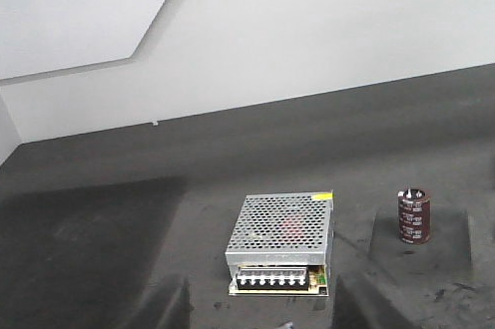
camera depth of the perforated power supply located at (279, 245) - 46.9 cm
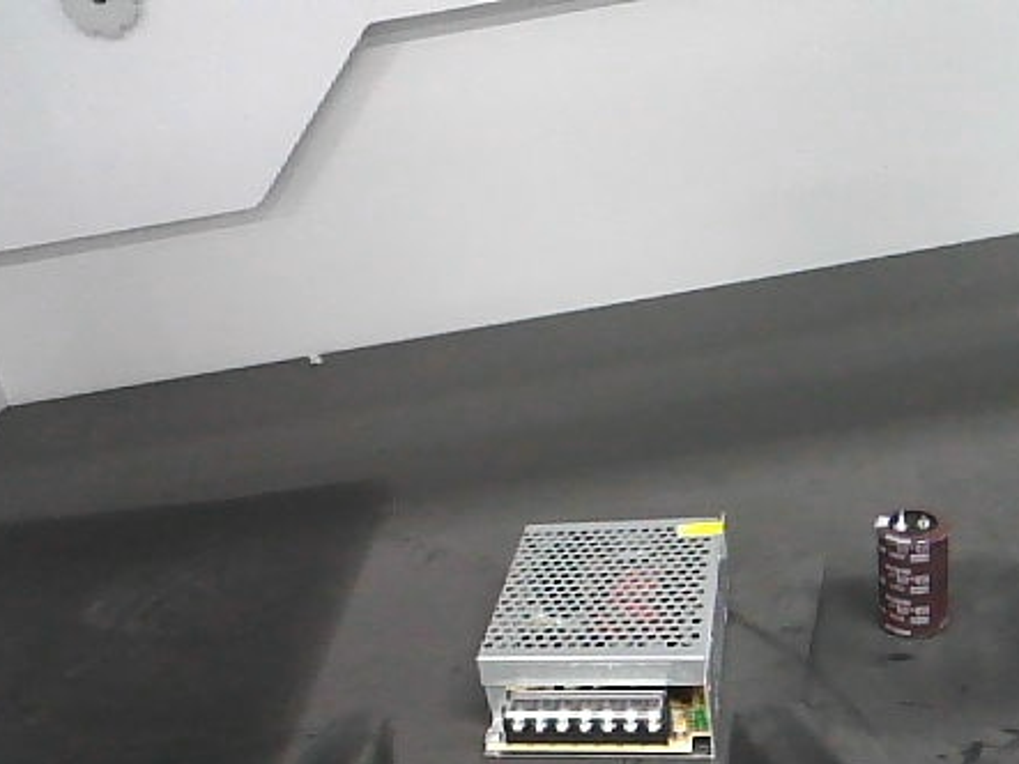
camera depth of the perforated power supply located at (601, 645) - 46.9 cm
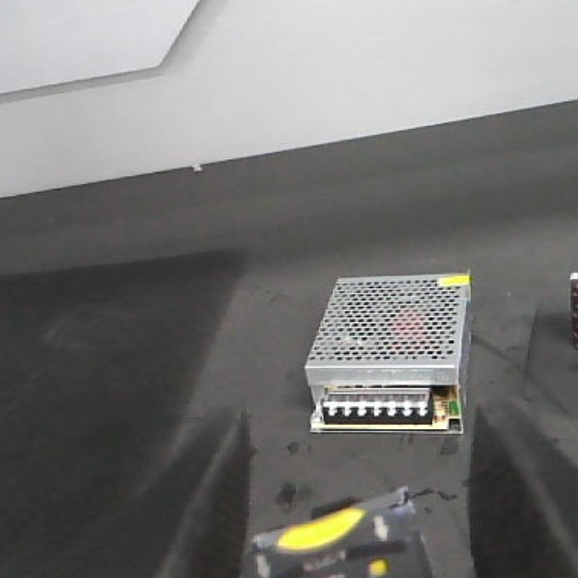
camera depth of the perforated power supply located at (388, 356) - 46.9 cm
